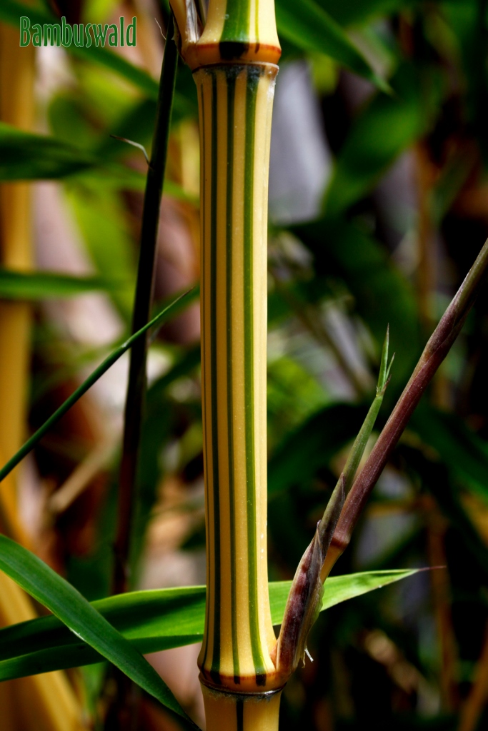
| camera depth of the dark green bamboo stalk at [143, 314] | 343 mm. |
